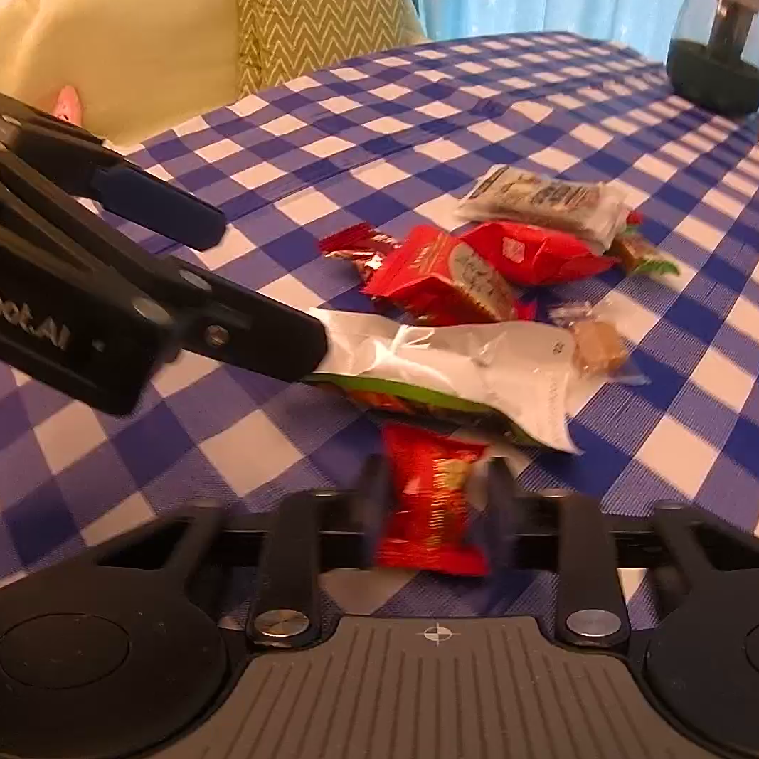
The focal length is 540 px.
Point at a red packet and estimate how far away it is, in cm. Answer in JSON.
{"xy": [531, 256], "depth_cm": 22.9}
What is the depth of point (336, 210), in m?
0.288
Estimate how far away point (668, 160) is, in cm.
37.2
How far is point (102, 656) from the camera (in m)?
0.044
